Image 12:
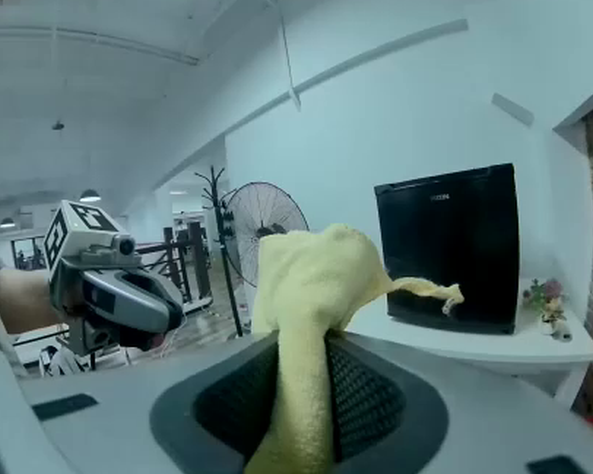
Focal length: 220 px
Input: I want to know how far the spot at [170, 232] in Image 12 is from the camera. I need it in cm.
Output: approx. 364 cm
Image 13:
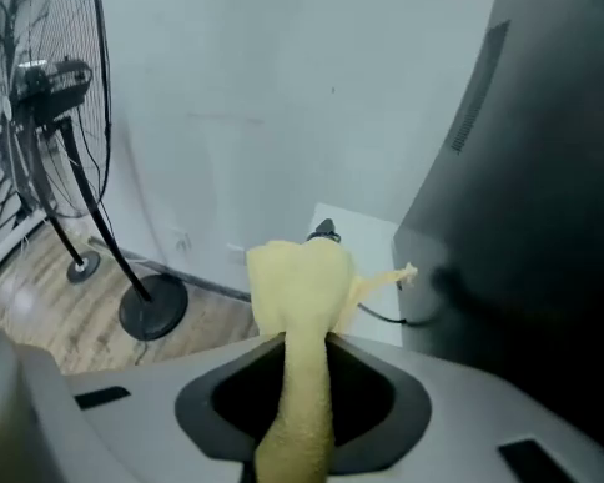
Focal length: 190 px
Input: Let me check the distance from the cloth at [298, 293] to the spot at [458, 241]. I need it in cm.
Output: approx. 19 cm
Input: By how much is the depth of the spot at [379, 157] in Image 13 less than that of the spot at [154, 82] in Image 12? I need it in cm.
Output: 219 cm
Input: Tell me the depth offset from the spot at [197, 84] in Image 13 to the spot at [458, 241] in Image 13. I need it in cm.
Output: approx. -24 cm
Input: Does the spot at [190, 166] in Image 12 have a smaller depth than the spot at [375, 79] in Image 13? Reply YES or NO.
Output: NO
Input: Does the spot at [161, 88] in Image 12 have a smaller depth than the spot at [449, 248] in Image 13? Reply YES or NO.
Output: NO
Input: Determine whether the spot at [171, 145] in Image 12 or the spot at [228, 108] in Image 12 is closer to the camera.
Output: the spot at [228, 108] in Image 12
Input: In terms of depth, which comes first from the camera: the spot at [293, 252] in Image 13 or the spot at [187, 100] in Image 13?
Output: the spot at [293, 252] in Image 13
